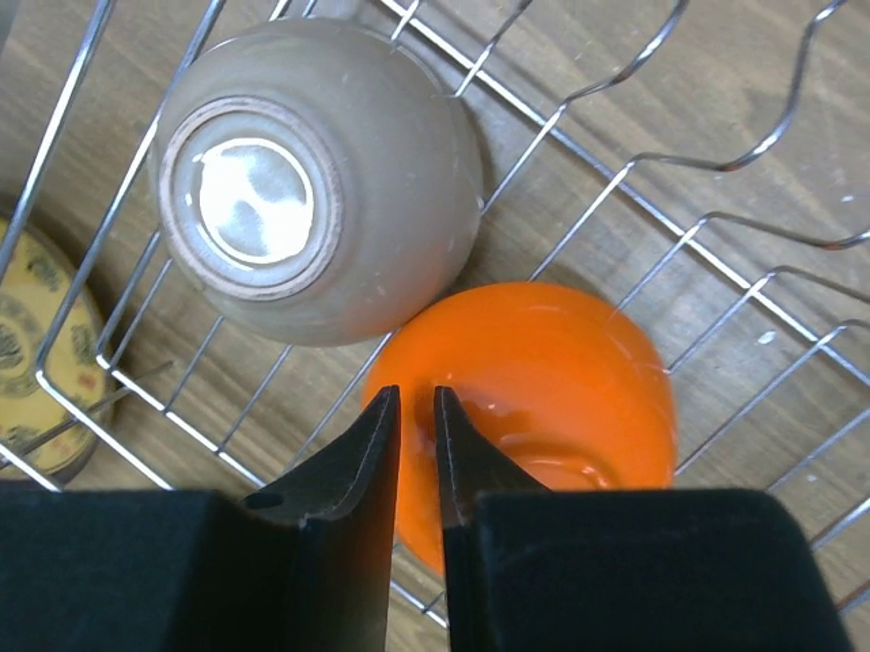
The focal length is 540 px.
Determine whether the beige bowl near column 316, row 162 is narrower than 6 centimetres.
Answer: No
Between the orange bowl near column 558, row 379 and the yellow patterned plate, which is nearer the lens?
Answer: orange bowl
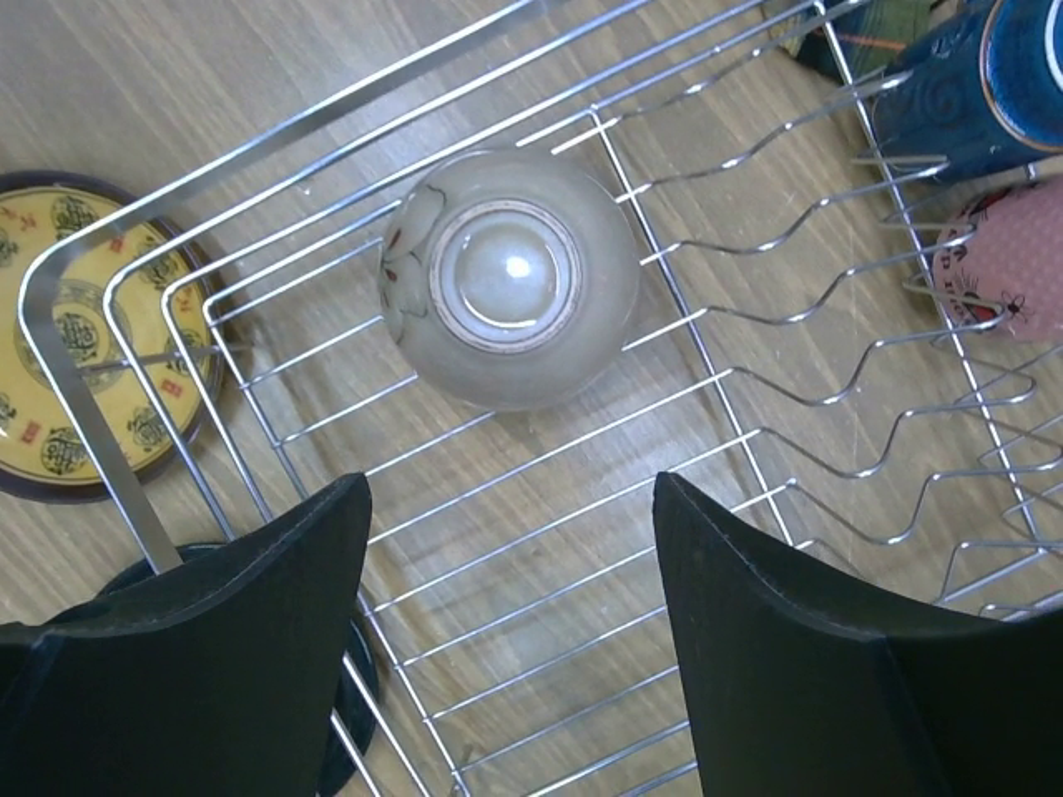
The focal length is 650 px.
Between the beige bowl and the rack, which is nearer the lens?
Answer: beige bowl
